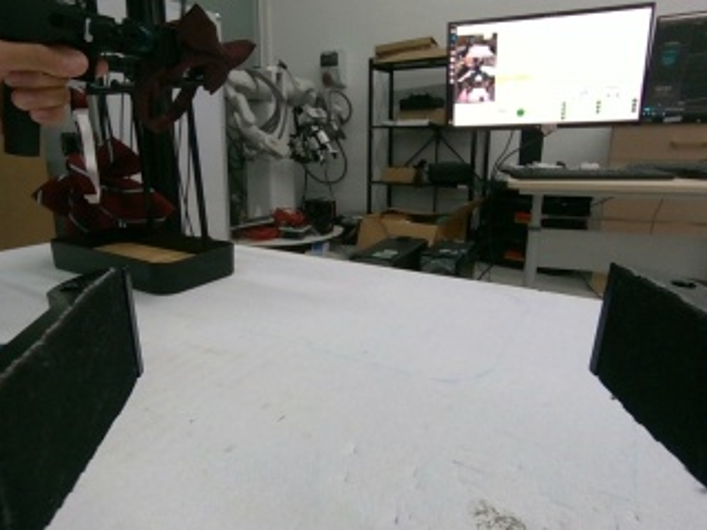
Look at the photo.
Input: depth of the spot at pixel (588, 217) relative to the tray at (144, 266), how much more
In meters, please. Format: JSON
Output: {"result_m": 2.12}
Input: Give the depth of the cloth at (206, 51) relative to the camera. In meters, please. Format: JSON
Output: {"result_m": 0.33}
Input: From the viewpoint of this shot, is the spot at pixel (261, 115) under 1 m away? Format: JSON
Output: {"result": false}
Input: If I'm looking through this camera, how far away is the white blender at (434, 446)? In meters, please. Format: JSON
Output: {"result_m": null}
